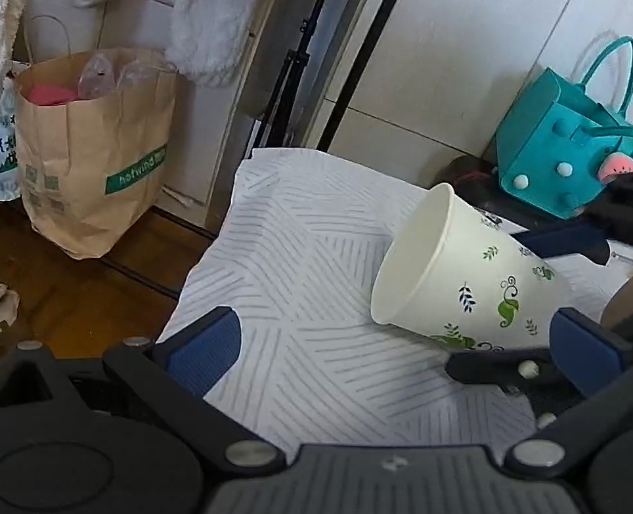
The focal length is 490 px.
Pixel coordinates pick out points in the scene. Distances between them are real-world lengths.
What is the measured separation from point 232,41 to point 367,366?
2.546 feet

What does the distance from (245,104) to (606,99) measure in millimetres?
793

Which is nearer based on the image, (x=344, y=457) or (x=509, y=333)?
(x=344, y=457)

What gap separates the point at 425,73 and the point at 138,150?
0.551 meters

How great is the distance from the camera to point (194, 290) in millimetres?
198

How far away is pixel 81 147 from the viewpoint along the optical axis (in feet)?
2.362

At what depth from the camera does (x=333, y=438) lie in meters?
0.168

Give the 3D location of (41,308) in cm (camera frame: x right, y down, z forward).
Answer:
(-54.9, 11.6, 85.9)

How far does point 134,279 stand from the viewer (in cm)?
99.5

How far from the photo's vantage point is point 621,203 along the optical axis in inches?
7.75

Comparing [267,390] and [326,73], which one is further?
[326,73]

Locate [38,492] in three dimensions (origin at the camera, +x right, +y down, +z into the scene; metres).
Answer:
(-0.038, 0.032, 0.052)

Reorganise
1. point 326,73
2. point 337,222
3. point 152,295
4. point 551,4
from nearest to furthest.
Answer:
1. point 337,222
2. point 551,4
3. point 326,73
4. point 152,295

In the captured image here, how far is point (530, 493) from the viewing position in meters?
0.052

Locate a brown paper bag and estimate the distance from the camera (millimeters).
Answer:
(90, 159), 747 millimeters

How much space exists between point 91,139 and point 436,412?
0.721 metres

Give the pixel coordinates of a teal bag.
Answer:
[575,159]

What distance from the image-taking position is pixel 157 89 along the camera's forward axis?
823mm

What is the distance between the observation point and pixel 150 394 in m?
0.080
